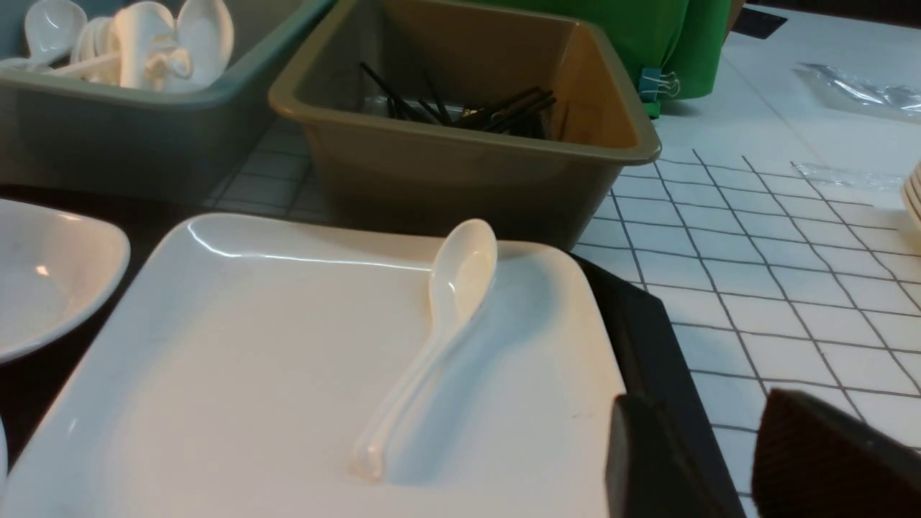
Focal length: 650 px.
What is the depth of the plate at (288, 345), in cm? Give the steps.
Physical size ≈ 24.4 cm
Edge pixels: (78, 365), (618, 365)
Size in pixels = 618 - 78 = 540 px
Depth = focal length × physical size / size in pixels = 650 × 24.4 / 540 = 29.4 cm
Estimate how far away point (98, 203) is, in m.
0.40
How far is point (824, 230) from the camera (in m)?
0.53
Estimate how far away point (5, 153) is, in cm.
39.8
